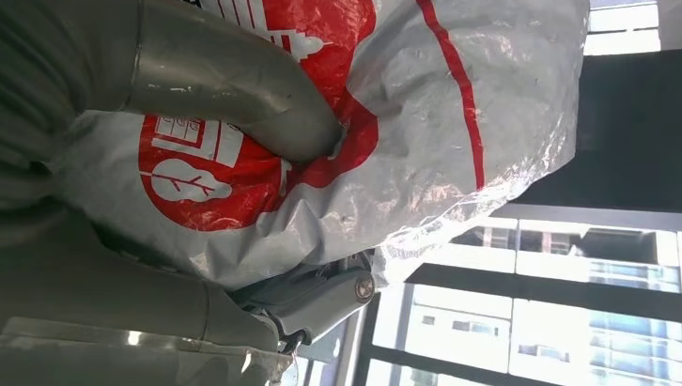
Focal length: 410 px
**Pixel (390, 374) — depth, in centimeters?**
258.8 centimeters.

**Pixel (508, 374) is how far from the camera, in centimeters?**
227.1 centimeters.

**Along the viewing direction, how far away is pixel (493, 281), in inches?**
96.9 inches.

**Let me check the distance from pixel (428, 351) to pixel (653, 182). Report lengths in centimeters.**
247.0 centimeters.

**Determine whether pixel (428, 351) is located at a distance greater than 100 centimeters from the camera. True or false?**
True.

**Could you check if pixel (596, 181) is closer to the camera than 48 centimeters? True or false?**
True.

